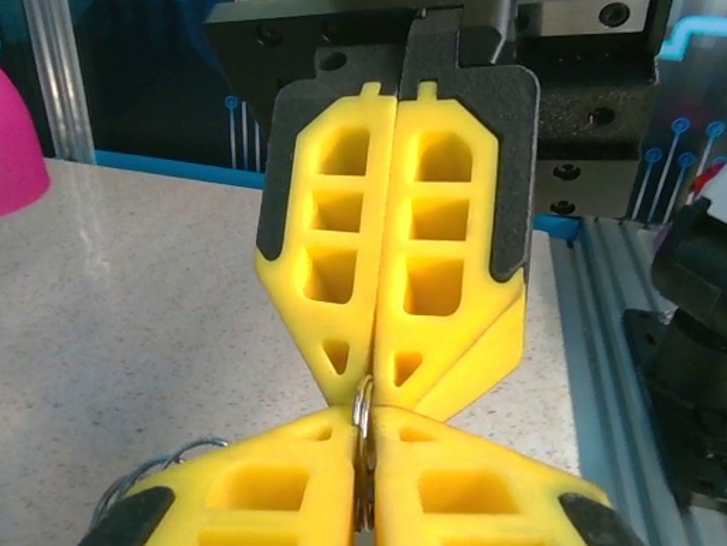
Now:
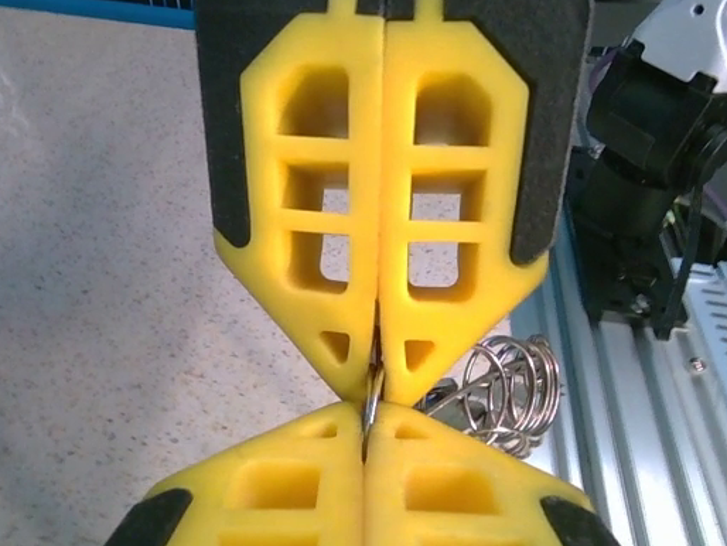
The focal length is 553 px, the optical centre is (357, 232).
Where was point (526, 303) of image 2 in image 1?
[601, 477]
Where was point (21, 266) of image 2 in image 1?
[83, 400]
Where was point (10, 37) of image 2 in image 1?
[110, 192]
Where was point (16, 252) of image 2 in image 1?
[80, 385]
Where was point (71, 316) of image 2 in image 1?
[122, 454]
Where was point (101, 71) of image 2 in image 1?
[183, 223]
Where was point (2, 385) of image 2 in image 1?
[42, 524]
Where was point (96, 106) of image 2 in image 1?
[175, 254]
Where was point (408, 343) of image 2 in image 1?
moved
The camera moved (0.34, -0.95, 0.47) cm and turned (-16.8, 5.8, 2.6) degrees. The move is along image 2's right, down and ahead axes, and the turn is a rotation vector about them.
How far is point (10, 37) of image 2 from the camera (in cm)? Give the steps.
Match in image 1: (110, 192)
Lens distortion: small
Without the rotation = (110, 192) rotated by (16.8, -5.8, -2.6) degrees = (14, 28)
Shift in y = 28 - 37 = -9 px, too small to triangulate
Depth ≈ 60.5 cm
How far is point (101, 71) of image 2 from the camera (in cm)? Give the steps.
Match in image 1: (183, 223)
Lens distortion: small
Without the rotation = (183, 223) rotated by (16.8, -5.8, -2.6) degrees = (104, 62)
Shift in y = 62 - 71 = -9 px, too small to triangulate
Depth ≈ 56.9 cm
